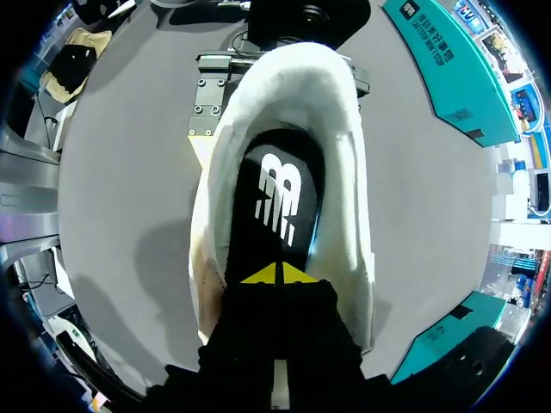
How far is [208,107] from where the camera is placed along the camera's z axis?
0.105 metres

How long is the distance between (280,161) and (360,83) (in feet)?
0.289

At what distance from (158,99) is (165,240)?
0.152m

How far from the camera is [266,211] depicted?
0.393 feet

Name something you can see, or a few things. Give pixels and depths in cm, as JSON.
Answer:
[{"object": "insole", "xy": [280, 202], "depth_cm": 12.0}]

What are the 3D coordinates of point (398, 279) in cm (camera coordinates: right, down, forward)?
(15.0, 10.3, 17.8)

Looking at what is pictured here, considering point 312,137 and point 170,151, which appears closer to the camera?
point 312,137

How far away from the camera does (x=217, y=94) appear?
0.104 meters

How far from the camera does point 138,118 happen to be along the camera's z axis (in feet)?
0.473

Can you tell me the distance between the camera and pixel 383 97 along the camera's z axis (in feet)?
0.598

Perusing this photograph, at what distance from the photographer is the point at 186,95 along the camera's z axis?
152 mm

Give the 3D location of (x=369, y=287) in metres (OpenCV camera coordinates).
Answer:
(0.043, 0.042, 0.071)

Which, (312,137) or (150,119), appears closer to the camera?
(312,137)

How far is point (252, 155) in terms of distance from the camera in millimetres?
116

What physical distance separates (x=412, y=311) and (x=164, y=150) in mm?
391

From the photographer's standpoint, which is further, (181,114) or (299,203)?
(181,114)

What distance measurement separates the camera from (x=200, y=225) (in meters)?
0.073

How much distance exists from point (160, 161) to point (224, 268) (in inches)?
4.70
